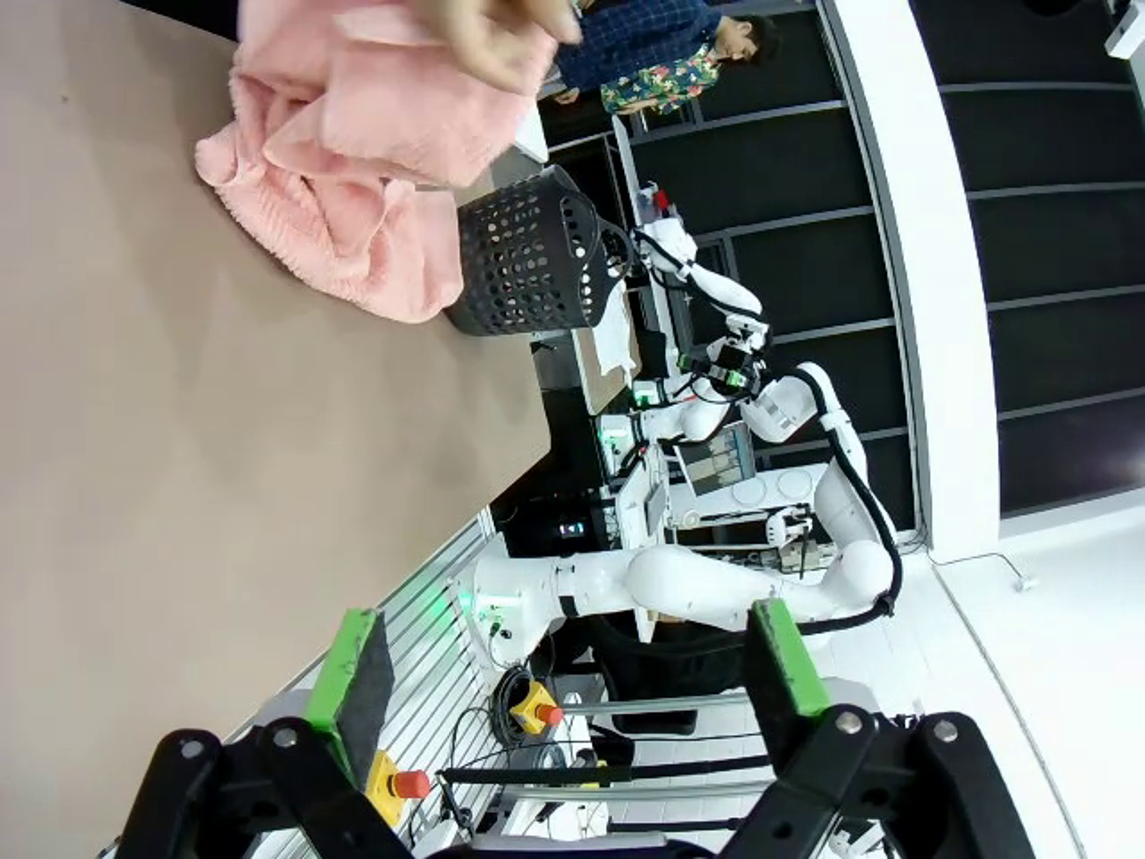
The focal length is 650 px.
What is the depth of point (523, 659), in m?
1.16
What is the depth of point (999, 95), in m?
3.30
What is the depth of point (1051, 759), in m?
2.15
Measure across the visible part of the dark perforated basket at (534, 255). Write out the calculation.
Physical span ≈ 22.8 cm
Edge pixels: (529, 332), (544, 170)
Apparent span = √((544 − 529)² + (332 − 170)²) = 163 px
